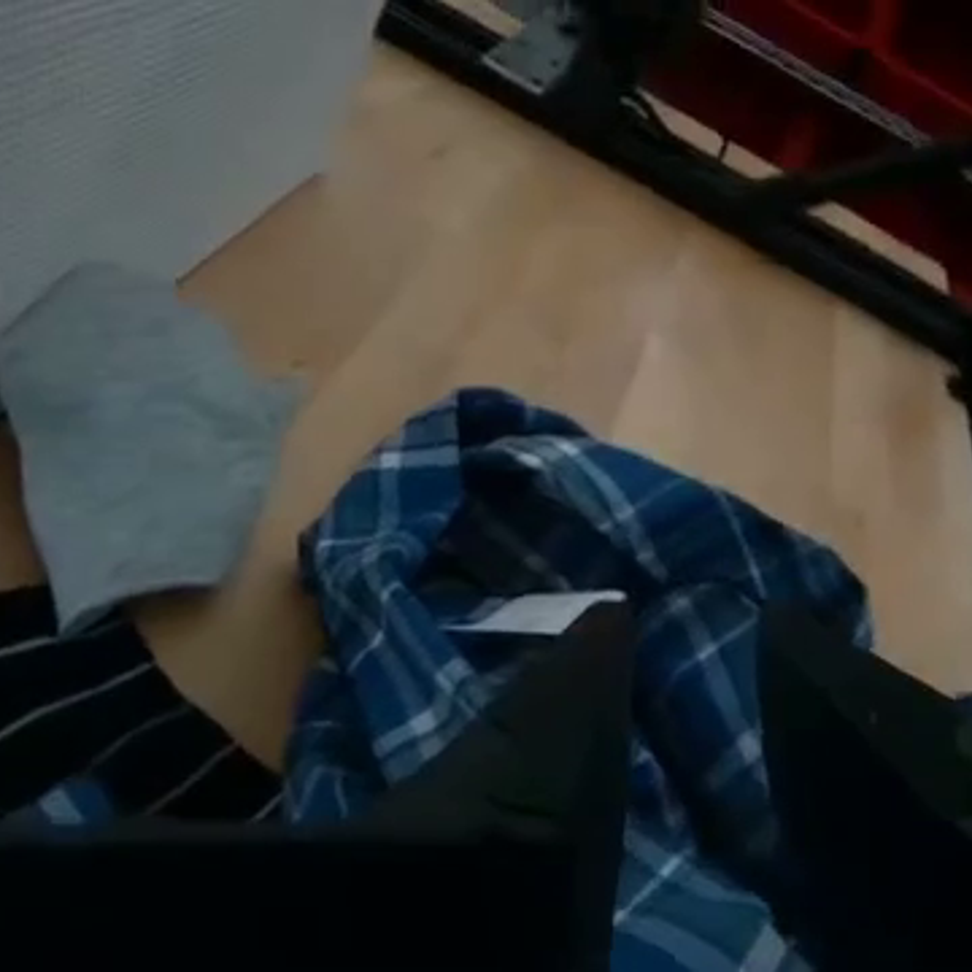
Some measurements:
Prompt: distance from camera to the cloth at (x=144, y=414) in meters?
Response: Somewhere near 0.295 m.

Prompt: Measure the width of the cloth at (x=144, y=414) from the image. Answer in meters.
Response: 0.095 m or so.

